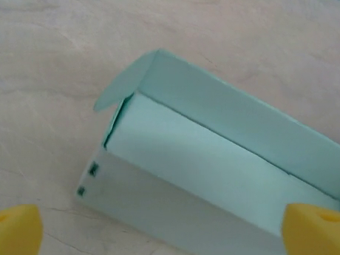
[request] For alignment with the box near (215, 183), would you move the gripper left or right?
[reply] Right, judging by the image.
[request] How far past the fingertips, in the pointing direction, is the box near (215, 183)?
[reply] Around 5.6 cm to go.
